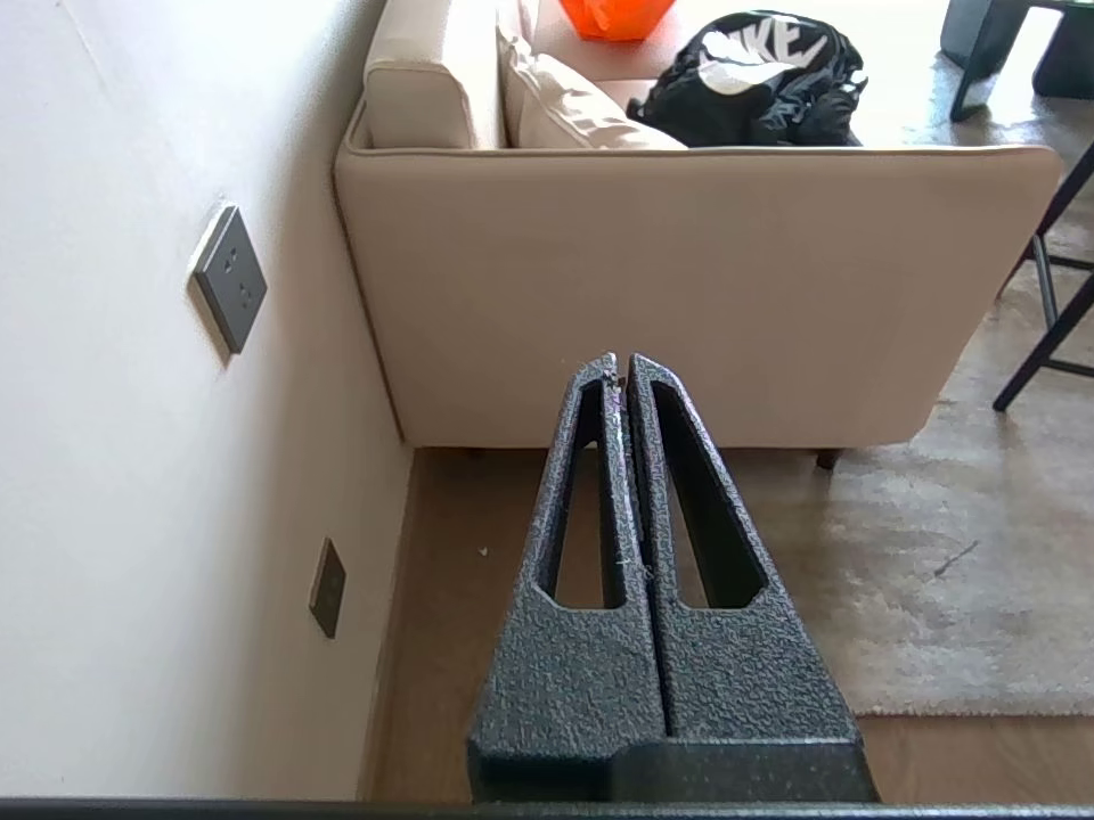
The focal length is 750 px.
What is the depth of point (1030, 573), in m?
1.22
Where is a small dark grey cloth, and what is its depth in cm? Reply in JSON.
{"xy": [764, 81], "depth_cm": 119.8}
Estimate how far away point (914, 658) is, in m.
1.13
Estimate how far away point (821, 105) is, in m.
1.20
